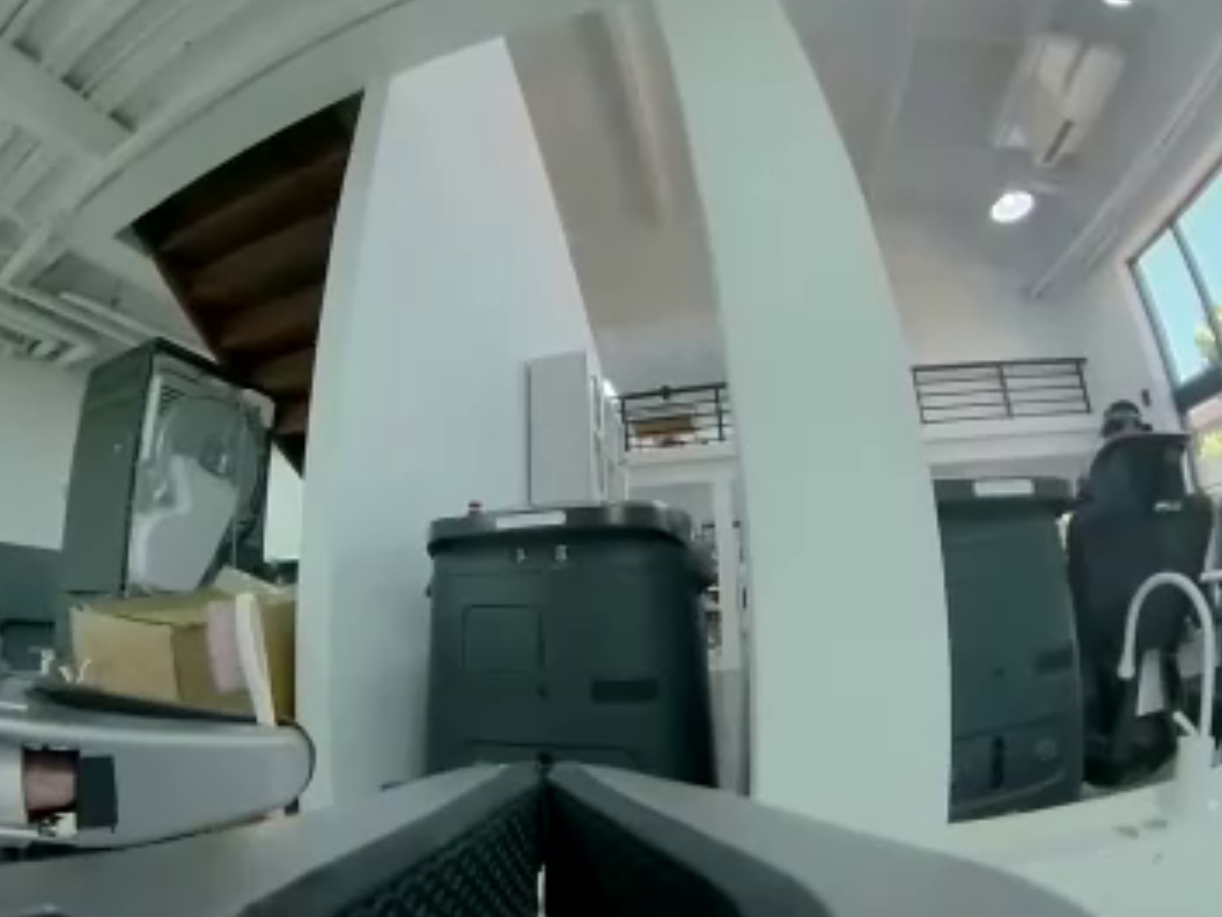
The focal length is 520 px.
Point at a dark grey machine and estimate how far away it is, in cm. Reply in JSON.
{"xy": [571, 616], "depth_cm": 91.7}
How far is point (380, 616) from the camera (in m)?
1.117
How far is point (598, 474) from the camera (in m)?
2.139
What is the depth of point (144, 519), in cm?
139.5
